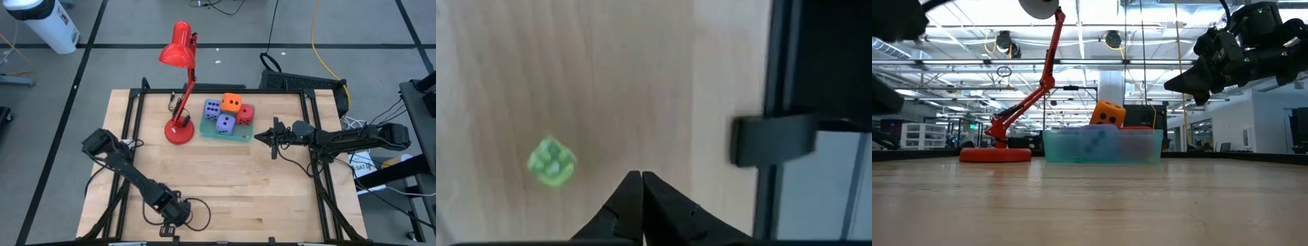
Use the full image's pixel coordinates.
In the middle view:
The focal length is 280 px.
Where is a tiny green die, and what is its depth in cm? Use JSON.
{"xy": [551, 161], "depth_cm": 11.2}
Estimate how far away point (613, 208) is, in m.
0.074
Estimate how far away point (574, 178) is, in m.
0.117
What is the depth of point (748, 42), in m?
0.132
